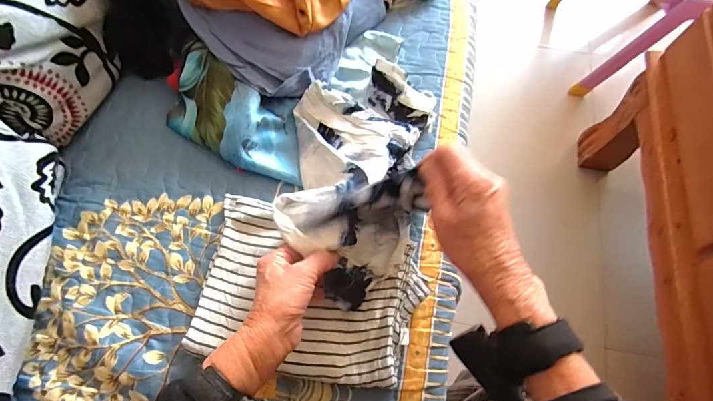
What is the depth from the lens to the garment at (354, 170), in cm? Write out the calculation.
Edges: (384, 59), (331, 299)
Real span across the view ≈ 28.9 cm
Span in pixels = √((384 - 331)² + (299 - 59)²) = 246 px
Focal length ≈ 390 px
Distance from the camera = focal length · real span / span in pixels = 390 · 28.9 / 246 = 45.8 cm
